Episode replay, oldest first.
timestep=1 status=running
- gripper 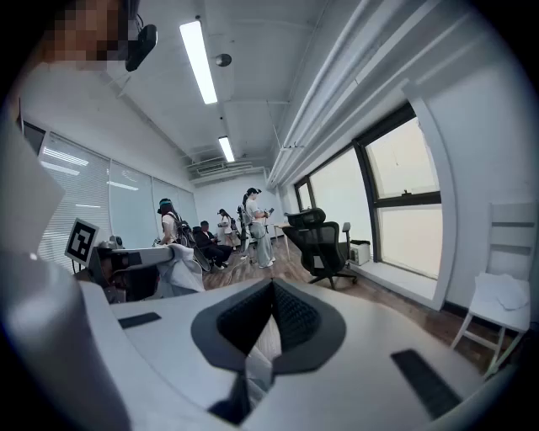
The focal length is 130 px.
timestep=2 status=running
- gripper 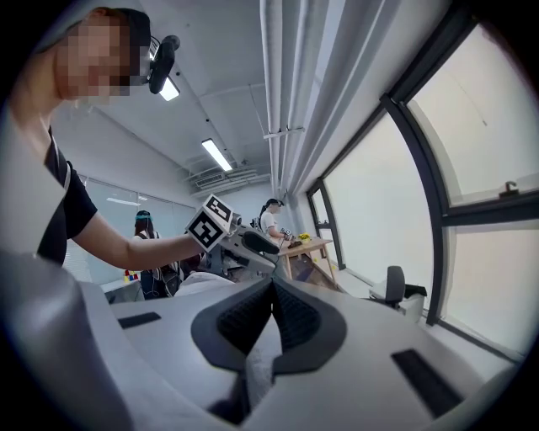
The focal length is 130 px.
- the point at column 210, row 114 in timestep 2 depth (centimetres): 179
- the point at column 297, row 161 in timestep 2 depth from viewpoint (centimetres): 183
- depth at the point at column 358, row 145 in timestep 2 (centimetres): 105
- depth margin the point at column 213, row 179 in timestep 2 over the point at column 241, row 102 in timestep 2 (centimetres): 186
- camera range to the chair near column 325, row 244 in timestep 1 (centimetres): 107
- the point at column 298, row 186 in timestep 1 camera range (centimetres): 357
